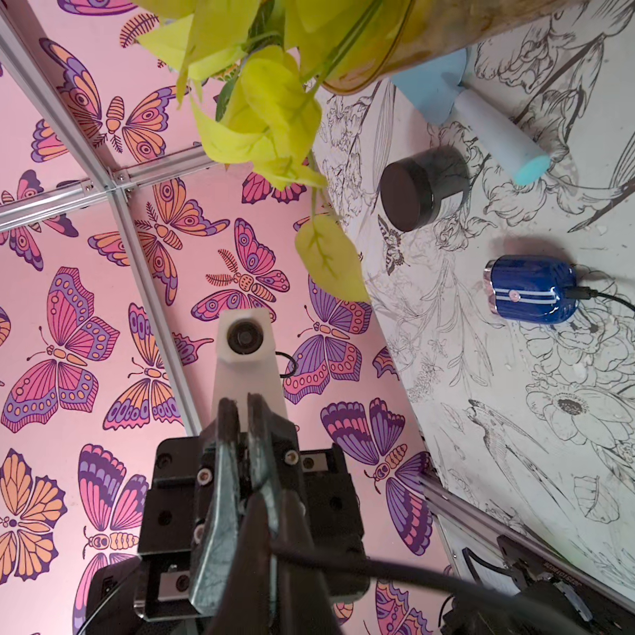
What is the depth gap between the gripper fingertips and the black jar @ (422, 187), along the approach direction only?
=> approximately 298 mm
Up or down from the gripper's aim in the wrist cam: how far to the black jar @ (422, 187)?
=> up 34 mm
left or right of the gripper, the black jar @ (422, 187)?
=> right
